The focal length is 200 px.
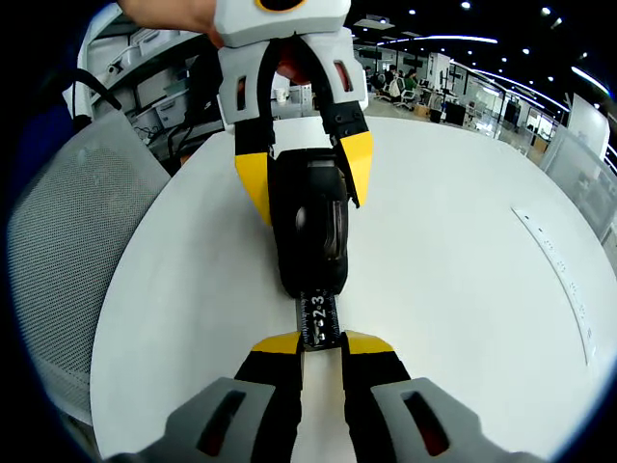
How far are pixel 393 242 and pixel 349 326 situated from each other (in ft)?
0.29

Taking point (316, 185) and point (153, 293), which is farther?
point (153, 293)

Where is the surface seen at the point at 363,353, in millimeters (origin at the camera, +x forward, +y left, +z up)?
(82, -22, -54)

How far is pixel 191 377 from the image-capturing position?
3.87 inches

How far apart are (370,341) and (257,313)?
0.08 meters

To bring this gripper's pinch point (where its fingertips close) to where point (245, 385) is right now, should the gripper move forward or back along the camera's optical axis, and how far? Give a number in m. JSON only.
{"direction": "back", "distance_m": 0.070}

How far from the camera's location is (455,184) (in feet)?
0.82

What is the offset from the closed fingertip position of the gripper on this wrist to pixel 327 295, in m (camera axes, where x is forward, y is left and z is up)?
(0.006, -0.003, 0.023)

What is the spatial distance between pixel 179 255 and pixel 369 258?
18.6 centimetres

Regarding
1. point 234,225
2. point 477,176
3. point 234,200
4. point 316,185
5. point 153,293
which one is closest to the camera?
point 316,185

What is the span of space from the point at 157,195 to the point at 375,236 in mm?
366

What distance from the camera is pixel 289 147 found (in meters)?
0.34

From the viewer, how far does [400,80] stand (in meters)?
3.62

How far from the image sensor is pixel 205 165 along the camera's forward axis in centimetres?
32.2

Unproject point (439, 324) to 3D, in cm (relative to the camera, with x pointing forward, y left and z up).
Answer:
(12.2, -9.0, -6.5)

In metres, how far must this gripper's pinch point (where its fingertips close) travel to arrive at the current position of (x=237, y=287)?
0.08

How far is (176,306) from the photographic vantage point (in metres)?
0.14

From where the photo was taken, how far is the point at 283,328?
0.424ft

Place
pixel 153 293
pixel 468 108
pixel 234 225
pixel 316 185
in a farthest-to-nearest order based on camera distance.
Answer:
1. pixel 468 108
2. pixel 234 225
3. pixel 153 293
4. pixel 316 185

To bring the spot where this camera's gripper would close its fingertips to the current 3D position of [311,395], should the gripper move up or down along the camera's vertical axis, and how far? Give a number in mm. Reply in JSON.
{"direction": "down", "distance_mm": 35}

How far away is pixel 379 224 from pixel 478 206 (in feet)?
0.54

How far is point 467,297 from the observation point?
0.437 ft

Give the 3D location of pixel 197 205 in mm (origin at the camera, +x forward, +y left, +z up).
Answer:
(233, 157, 40)

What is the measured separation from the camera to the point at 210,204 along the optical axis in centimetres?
23.2

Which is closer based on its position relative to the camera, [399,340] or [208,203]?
[399,340]

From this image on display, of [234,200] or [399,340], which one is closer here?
[399,340]

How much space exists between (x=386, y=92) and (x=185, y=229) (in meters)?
5.78
